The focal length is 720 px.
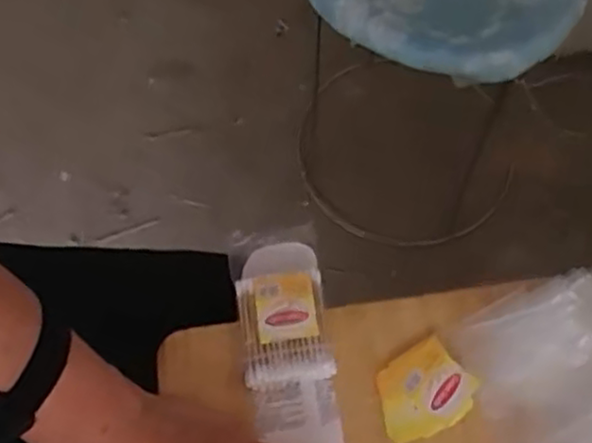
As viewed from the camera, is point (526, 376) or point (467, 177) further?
point (467, 177)

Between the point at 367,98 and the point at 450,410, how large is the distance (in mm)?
717

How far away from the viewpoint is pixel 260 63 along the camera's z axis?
115.4 cm

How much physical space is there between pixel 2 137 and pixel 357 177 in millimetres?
537

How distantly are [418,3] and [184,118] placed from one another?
1.764 feet

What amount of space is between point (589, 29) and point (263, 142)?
1.814 ft

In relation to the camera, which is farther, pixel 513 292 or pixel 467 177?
pixel 467 177

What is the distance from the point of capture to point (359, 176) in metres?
1.136

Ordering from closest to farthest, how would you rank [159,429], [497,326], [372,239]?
[159,429]
[497,326]
[372,239]

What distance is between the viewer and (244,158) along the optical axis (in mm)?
1092

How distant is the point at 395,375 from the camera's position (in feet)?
1.557

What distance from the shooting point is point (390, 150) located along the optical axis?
1116 mm

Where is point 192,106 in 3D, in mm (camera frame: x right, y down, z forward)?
(-163, -185, 1152)

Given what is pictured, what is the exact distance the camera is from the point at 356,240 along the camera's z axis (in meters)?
1.072

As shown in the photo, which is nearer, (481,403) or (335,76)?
(481,403)

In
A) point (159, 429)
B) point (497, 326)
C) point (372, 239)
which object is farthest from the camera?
point (372, 239)

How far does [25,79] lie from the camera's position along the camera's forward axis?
45.26 inches

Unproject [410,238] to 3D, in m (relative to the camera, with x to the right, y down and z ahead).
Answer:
(0.183, 0.026, 1.129)

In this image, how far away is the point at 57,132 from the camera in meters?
1.114

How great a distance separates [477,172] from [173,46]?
0.540 metres

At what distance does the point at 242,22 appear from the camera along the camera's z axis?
119.6 cm

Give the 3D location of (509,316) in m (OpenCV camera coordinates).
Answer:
(0.143, 0.064, 0.475)

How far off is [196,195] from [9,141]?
293 mm
